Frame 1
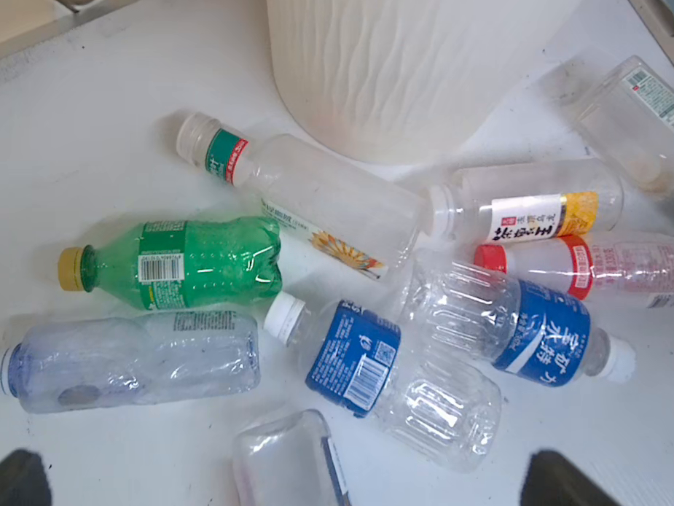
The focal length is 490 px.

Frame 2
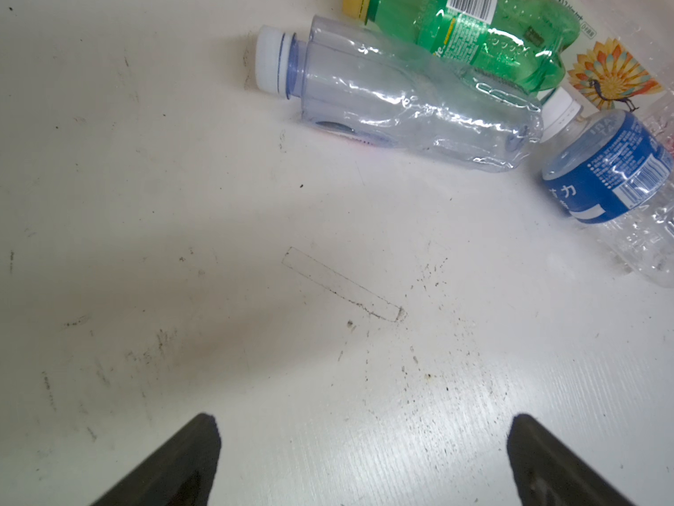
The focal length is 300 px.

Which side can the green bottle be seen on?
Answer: right
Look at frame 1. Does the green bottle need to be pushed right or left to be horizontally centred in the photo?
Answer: right
